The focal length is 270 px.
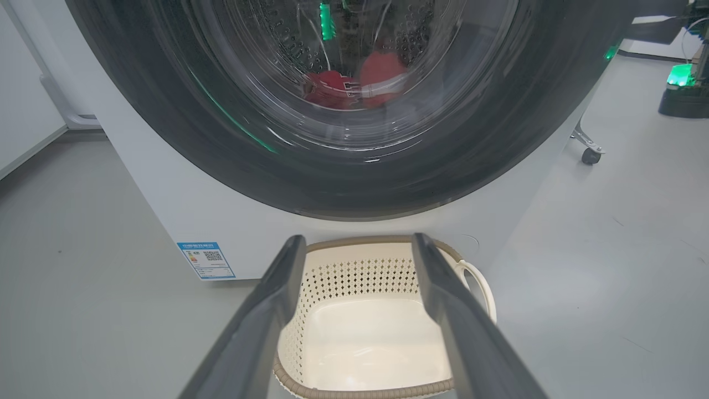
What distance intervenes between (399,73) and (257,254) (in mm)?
347

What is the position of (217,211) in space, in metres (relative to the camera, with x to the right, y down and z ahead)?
(-0.187, 0.020, 0.373)

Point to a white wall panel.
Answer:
(21, 100)

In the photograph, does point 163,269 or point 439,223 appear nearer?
point 439,223

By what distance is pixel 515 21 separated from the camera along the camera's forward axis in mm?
243

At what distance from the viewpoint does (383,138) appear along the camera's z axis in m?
0.333

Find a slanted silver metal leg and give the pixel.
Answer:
(578,136)

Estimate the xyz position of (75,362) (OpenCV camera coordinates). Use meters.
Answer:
(-0.435, 0.257, 0.396)

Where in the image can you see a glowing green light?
(680, 75)

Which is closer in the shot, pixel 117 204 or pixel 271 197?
pixel 271 197

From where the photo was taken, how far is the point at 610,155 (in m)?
0.931

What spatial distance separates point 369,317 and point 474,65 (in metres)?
0.402

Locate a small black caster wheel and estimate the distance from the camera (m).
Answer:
(591,156), 0.880 m

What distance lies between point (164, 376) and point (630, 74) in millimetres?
2890

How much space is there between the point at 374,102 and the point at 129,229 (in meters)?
0.621

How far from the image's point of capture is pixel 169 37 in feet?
0.765

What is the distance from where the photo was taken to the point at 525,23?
23.4 centimetres

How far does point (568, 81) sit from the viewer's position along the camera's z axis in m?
0.242

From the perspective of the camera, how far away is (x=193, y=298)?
1.586 ft

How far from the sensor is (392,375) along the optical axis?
0.397 metres
